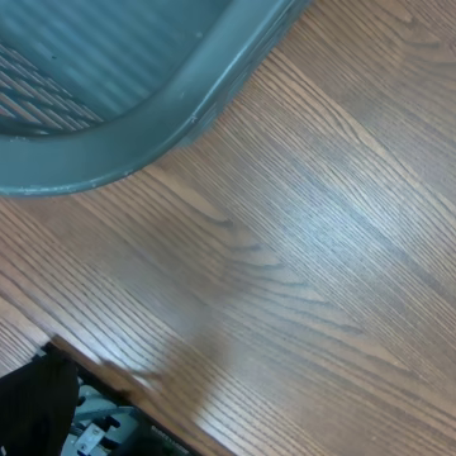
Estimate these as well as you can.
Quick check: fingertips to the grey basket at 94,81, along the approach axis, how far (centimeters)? ~34.1 centimeters
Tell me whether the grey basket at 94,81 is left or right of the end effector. Left
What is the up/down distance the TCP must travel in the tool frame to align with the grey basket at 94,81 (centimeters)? 2.7 centimeters up
